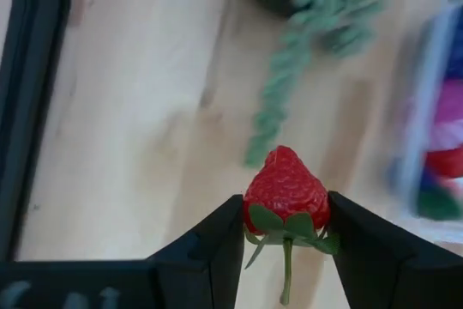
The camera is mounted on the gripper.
1. Which way, right or left, should a helper shove the beaded green sprig, as seen by the camera, so the gap between it and the gripper shrinks?
left
2. Suppose the red strawberry at (x=285, y=189) were placed in the beaded green sprig's spot. Would it appear larger in the camera image than it does now?
no
3. If a sonar at the camera pinged, whose echo would come back last, the beaded green sprig or the red strawberry at (x=285, y=189)?
the beaded green sprig
4. From the camera's view, to sweep the beaded green sprig away from the gripper, do you sweep to the right?
yes
